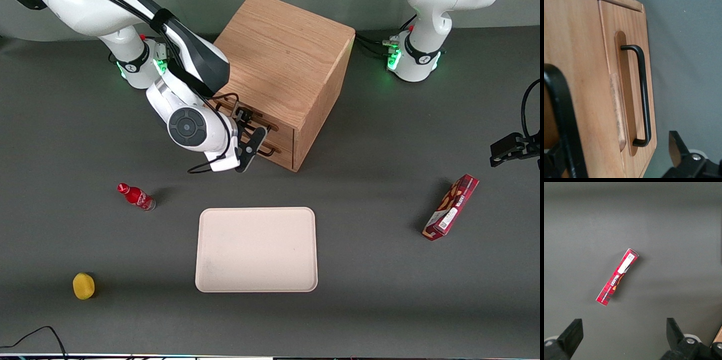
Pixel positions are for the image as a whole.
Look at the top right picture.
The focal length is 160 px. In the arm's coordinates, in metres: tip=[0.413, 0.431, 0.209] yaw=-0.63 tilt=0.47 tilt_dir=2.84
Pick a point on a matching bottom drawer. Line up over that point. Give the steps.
Matching bottom drawer: pixel (628, 29)
Spot straight below the gripper: (670, 76)
Error right in the picture ≈ -0.056 m
Error up in the picture ≈ 0.102 m
Picture right, in the arm's axes = (cos(yaw), sin(yaw)) = (cos(-0.63), sin(-0.63)) = (0.808, -0.589)
Picture up, in the arm's axes = (-sin(yaw), cos(yaw)) = (0.589, 0.808)
Move = error right × picture right + error up × picture up = -0.056 × (0.808, -0.589) + 0.102 × (0.589, 0.808) = (0.015, 0.115) m
New position = tip + move = (0.413, 0.431) + (0.015, 0.115) = (0.428, 0.546) m
Distance to move = √(0.015² + 0.115²) = 0.116 m
Lined up before the move (within 0.02 m)? 0.116 ≥ 0.02, so no
